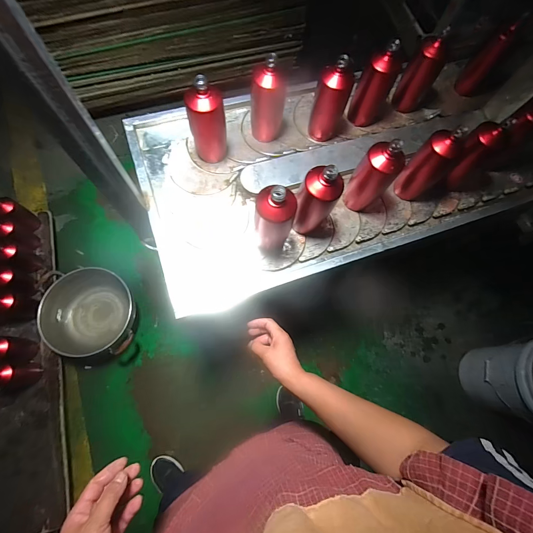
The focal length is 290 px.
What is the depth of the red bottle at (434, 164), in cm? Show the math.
Opposite edges: (462, 128), (400, 199)
True size ≈ 22.1 cm
Apparent size = √((462 - 400)² + (199 - 128)²) = 94 px
Distance = focal length × true size / apparent size = 290 × 22.1 / 94 = 68.2 cm
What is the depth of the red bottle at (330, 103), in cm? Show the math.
Opposite edges: (346, 54), (316, 141)
True size ≈ 22.4 cm
Apparent size = √((346 - 316)² + (141 - 54)²) = 92 px
Distance = focal length × true size / apparent size = 290 × 22.4 / 92 = 70.6 cm
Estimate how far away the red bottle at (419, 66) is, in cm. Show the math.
Opposite edges: (449, 26), (400, 112)
True size ≈ 25.6 cm
Apparent size = √((449 - 400)² + (112 - 26)²) = 99 px
Distance = focal length × true size / apparent size = 290 × 25.6 / 99 = 75.0 cm
